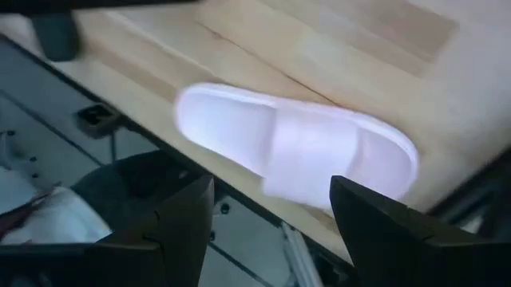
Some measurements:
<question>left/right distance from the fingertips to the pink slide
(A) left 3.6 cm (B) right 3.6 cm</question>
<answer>(B)</answer>
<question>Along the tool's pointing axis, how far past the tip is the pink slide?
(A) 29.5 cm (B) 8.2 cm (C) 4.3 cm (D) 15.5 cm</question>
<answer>(D)</answer>
